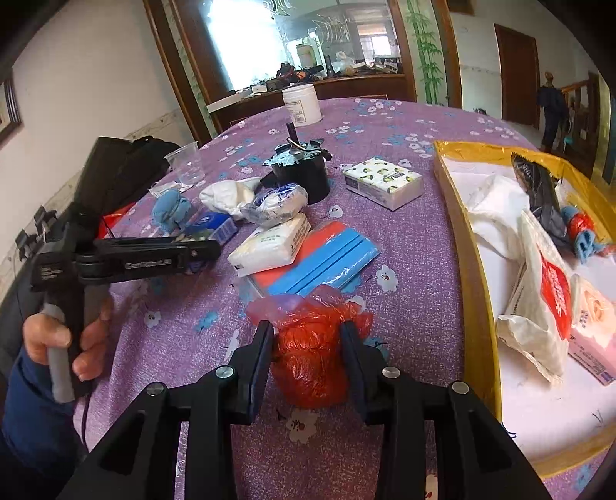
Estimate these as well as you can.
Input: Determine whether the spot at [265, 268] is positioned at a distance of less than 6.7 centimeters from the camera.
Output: no
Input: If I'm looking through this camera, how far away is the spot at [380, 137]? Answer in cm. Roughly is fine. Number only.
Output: 37
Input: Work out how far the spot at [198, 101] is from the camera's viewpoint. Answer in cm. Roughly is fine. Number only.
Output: 132
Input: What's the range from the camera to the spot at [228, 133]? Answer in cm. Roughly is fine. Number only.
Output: 63
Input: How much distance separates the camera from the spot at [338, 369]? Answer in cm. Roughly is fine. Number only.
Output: 11
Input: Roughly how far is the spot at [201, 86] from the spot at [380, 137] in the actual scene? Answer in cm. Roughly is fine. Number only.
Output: 148
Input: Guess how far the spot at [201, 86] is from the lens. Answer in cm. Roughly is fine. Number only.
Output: 113
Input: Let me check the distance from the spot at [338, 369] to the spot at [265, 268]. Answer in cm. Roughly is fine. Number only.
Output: 9
